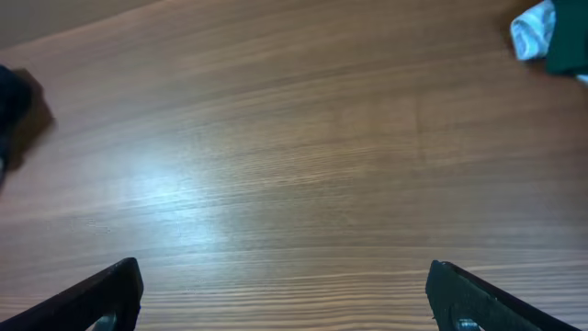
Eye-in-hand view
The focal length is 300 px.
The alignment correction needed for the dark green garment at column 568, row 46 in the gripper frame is 30.9 centimeters right and 5.4 centimeters up.
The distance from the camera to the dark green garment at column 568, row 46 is 33.1 centimeters.
